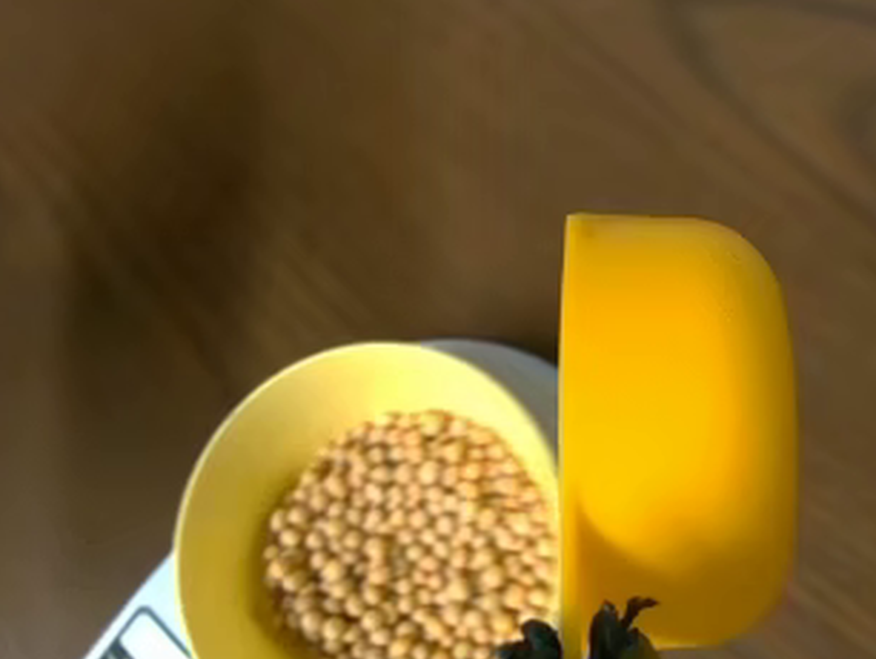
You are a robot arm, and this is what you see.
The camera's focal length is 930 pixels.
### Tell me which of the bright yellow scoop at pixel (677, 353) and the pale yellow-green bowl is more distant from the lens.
pale yellow-green bowl

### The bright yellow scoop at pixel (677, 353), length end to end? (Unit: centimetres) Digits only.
5.7

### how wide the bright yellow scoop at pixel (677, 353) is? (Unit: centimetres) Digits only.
3.0

